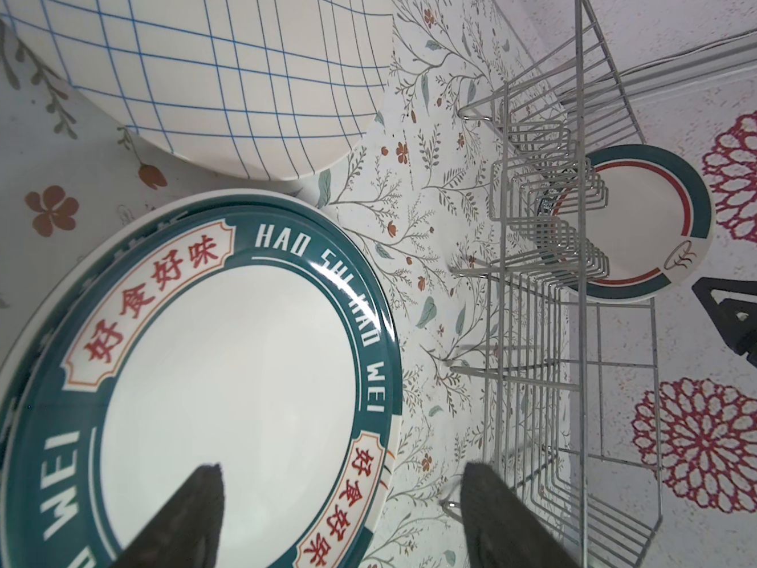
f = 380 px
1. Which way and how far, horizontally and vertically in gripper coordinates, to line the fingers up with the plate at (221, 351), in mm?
You'd move 59mm to the left and 25mm down.
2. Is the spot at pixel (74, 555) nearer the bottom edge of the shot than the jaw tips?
Yes.
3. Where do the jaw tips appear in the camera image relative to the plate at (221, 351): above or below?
The jaw tips appear below the plate at (221, 351) in the camera image.
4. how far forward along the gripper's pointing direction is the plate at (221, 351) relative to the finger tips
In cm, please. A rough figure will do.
About 8cm.
